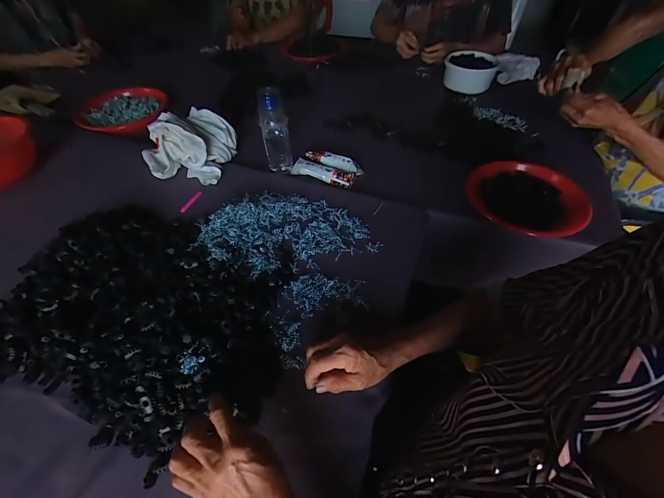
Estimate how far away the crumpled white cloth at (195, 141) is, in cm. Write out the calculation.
Endpoints: (141, 152), (236, 152)
Real span: about 22.1 cm
Span in pixels = 236 - 141 = 95 px
Focal length: about 310 px
Distance from the camera = focal length * real span / span in pixels = 310 * 22.1 / 95 = 72.1 cm
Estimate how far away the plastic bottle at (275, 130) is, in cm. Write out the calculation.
Endpoints: (269, 87), (279, 171)
Real span: about 19.1 cm
Span in pixels = sqrt((279 - 269)^2 + (171 - 87)^2) = 85 px
Distance from the camera = focal length * real span / span in pixels = 310 * 19.1 / 85 = 69.7 cm
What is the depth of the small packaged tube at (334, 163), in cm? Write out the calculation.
Endpoints: (305, 154), (363, 172)
Real span: about 14.5 cm
Span in pixels = sqrt((363 - 305)^2 + (172 - 154)^2) = 61 px
Distance from the camera = focal length * real span / span in pixels = 310 * 14.5 / 61 = 73.7 cm
